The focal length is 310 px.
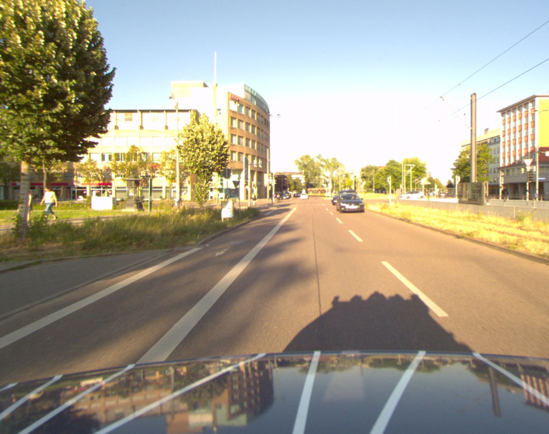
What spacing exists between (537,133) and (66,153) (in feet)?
264

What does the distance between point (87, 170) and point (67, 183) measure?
9.98 m

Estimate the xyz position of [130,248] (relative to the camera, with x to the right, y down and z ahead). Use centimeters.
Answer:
(-427, 92, 1031)

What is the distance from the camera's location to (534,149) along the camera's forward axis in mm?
59255

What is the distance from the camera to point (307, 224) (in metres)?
16.2

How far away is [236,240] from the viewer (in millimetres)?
11962

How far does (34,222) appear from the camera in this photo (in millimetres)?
11497

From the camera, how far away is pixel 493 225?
40.8 feet

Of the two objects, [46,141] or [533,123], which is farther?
[533,123]

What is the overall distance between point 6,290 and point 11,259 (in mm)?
2901

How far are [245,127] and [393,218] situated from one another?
57291 mm

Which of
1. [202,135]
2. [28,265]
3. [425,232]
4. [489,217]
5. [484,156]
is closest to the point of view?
[28,265]

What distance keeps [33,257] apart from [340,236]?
898cm

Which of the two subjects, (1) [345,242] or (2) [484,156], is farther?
(2) [484,156]

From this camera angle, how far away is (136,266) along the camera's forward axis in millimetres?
8170

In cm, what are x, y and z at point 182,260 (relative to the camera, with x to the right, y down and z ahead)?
(-229, 111, 864)

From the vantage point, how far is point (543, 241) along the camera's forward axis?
26.7ft

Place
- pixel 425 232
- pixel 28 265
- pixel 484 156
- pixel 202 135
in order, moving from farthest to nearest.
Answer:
pixel 484 156 → pixel 202 135 → pixel 425 232 → pixel 28 265

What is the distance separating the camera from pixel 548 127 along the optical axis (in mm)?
57346

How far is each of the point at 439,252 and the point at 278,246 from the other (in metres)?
4.85

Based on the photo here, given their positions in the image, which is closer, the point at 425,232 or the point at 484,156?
the point at 425,232

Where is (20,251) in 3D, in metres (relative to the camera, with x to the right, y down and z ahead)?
(-6.54, 0.86, 9.33)

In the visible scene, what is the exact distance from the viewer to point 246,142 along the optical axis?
69.3 meters
